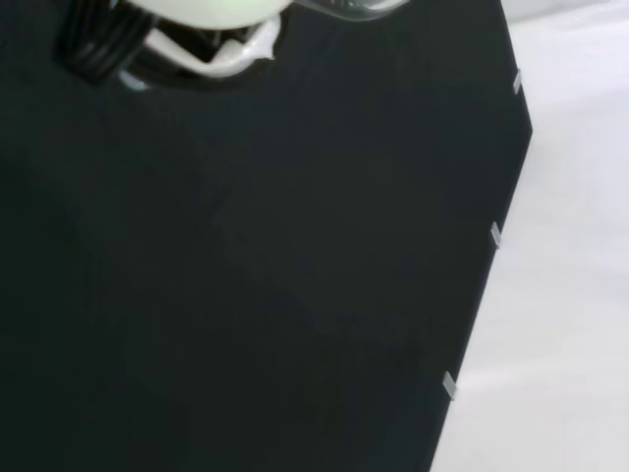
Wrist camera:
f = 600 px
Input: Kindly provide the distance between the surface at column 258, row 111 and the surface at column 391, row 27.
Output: 243 millimetres.
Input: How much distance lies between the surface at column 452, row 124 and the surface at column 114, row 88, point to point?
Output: 523 millimetres.
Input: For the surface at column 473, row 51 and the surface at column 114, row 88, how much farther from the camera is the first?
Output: 475 millimetres.
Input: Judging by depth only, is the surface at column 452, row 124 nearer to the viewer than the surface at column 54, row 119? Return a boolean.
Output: False
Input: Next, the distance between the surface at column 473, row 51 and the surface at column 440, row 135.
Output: 162 millimetres.
